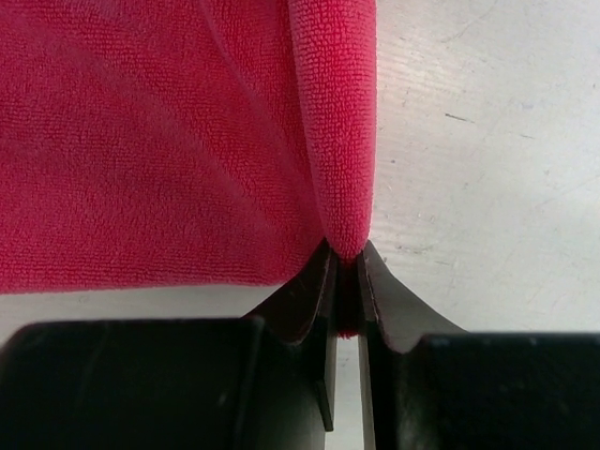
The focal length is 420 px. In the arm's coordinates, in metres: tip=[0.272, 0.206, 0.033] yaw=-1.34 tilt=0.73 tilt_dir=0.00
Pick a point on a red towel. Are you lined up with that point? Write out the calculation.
Red towel: at (189, 77)
Where the gripper would land if it went straight down: (336, 234)
Gap right in the image: about -0.053 m
Gap up in the image: about 0.060 m
Image right, in the arm's axes = (cos(yaw), sin(yaw)) = (cos(-1.34), sin(-1.34)) = (0.229, -0.973)
Image up, in the arm's axes = (-sin(yaw), cos(yaw)) = (0.973, 0.229)
Move = gap right * image right + gap up * image up = -0.053 * (0.229, -0.973) + 0.060 * (0.973, 0.229) = (0.046, 0.065) m
New position = tip + move = (0.272, 0.206) + (0.046, 0.065) = (0.318, 0.271) m
Length of the move = sqrt(0.046^2 + 0.065^2) = 0.080 m
Lined up (within 0.02 m)? 0.080 >= 0.02, so no
